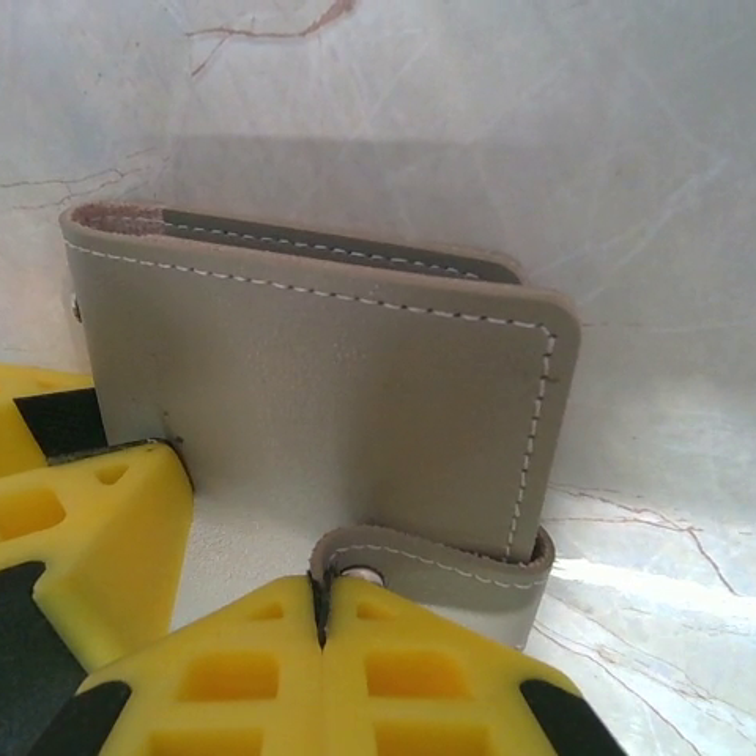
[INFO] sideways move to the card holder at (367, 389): right by 0.6 centimetres
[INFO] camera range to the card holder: 8.3 centimetres
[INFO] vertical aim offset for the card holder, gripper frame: up by 3.5 centimetres
